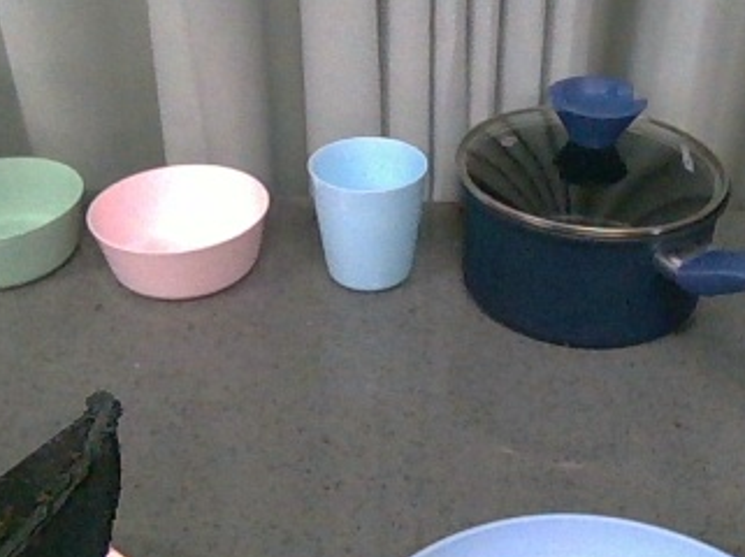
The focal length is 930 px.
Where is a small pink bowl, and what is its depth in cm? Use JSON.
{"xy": [177, 230], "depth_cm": 65.0}
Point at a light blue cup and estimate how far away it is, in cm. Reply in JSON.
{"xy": [367, 226], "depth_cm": 56.7}
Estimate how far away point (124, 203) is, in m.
0.635
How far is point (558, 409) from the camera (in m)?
0.505
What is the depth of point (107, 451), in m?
0.096
